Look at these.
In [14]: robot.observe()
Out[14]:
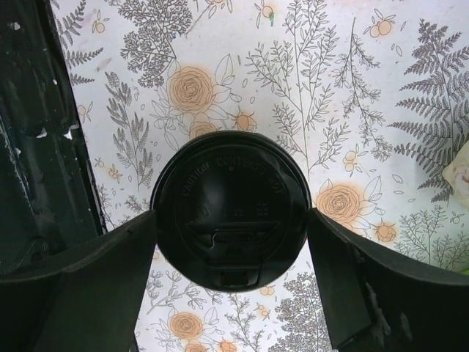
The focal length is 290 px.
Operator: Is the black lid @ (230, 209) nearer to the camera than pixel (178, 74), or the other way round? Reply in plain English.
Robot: I'd say the black lid @ (230, 209).
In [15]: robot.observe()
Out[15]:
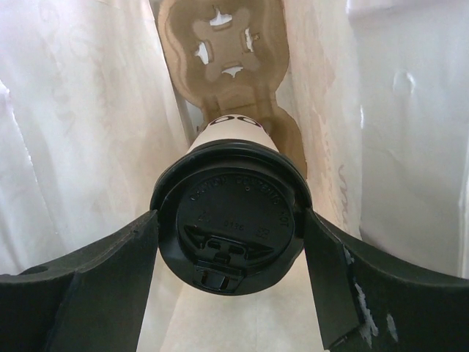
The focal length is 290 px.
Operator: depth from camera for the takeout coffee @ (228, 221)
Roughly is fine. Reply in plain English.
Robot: The camera is 0.14 meters from the takeout coffee @ (228, 221).
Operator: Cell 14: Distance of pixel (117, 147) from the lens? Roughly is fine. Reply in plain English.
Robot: It's about 0.27 meters away.
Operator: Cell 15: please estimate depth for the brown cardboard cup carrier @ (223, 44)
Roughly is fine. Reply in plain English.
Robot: Approximately 0.24 meters.
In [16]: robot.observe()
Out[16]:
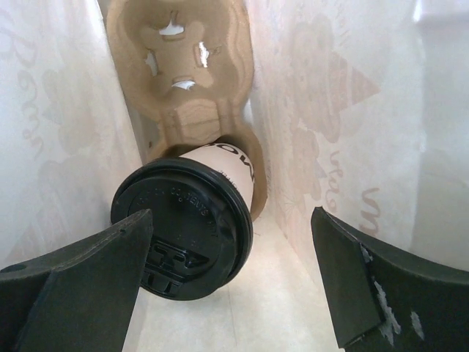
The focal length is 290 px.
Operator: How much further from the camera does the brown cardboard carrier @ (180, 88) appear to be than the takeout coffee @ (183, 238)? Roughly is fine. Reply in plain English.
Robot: 0.11 meters farther.
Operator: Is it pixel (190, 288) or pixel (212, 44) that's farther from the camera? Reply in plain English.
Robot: Pixel (212, 44) is the farther one.
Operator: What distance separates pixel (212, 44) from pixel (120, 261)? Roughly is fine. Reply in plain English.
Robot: The distance is about 0.22 meters.
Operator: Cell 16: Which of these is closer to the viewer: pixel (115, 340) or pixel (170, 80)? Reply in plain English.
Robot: Looks like pixel (115, 340).
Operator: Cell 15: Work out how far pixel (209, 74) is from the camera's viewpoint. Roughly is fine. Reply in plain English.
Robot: Around 0.25 meters.
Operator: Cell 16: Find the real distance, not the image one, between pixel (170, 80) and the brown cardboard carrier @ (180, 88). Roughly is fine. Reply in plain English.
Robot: Just about 0.01 meters.
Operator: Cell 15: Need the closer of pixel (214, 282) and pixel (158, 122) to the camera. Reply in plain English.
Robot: That's pixel (214, 282).
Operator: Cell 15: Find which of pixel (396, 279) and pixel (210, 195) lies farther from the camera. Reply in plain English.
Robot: I'd go with pixel (210, 195).
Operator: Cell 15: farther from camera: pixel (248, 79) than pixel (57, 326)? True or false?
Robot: True
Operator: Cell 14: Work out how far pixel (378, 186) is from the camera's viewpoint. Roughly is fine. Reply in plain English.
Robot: The camera is 0.27 meters from pixel (378, 186).
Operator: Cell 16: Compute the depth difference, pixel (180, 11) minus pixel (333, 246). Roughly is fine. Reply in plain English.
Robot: Roughly 0.14 meters farther from the camera.
